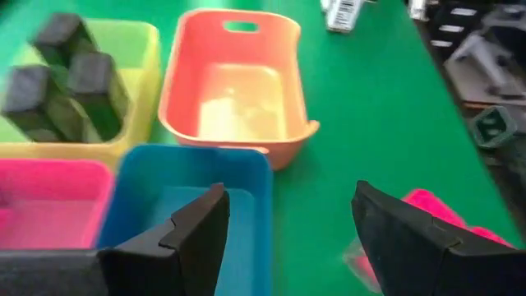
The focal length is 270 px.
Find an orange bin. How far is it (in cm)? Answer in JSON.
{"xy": [233, 105], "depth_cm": 35.5}
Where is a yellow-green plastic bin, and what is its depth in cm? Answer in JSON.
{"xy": [126, 39], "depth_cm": 34.1}
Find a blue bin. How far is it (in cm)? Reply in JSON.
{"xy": [168, 173], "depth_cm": 26.4}
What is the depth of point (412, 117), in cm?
38.2
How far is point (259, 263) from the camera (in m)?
0.230
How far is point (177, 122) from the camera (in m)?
0.280
